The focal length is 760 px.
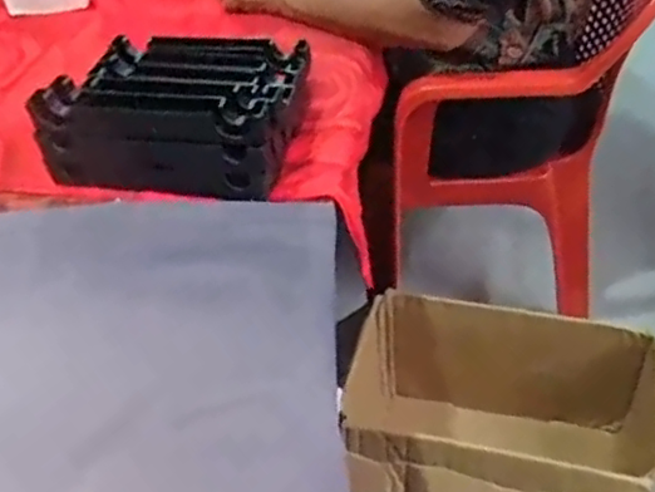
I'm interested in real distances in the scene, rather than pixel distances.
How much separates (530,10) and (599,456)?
2.030 feet

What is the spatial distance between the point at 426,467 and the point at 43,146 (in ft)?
1.71

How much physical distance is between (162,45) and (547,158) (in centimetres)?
51.2

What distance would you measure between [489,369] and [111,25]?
66.1 cm

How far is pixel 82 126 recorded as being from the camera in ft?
2.18

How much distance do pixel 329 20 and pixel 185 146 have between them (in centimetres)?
31.8

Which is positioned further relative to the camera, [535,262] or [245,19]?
[535,262]

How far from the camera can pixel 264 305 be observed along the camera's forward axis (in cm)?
57.4

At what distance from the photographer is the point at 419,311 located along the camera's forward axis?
3.324 ft

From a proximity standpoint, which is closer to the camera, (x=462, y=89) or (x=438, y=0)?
(x=438, y=0)

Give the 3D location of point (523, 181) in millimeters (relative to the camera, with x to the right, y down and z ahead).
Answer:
(269, -88, 1022)

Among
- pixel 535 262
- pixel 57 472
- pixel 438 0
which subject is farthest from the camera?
pixel 535 262

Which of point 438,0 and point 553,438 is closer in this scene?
point 438,0

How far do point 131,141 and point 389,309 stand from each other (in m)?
0.47

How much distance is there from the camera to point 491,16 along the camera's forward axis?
0.82 metres

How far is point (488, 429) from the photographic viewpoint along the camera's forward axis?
1.09 m

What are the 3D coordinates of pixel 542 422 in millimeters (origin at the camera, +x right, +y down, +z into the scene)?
(306, 251, 1066)

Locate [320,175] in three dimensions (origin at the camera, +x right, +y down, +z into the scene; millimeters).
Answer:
(-5, -64, 696)

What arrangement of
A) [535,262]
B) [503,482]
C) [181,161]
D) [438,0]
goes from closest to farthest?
[181,161], [438,0], [503,482], [535,262]

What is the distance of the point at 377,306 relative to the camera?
101.6 centimetres

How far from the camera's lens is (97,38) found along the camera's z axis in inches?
36.14

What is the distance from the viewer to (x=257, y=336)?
0.55 metres

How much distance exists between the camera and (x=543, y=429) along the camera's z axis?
106.7 cm
